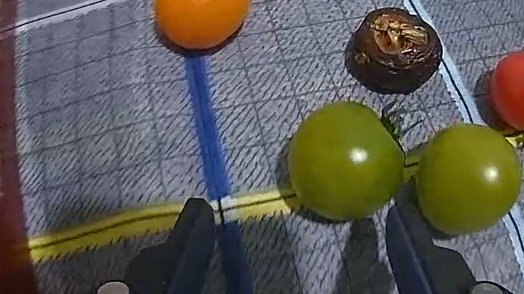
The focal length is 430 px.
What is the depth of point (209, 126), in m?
0.16
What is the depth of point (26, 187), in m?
0.14
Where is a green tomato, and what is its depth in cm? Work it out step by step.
Pixel: (345, 162)
Edge pixels: (309, 115), (375, 210)
Span in pixels = √((375 - 309)² + (210 - 115)²) = 116 px
True span ≈ 3.5 cm
Distance = focal length · true span / span in pixels = 430 · 3.5 / 116 = 13.0 cm
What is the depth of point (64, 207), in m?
0.14
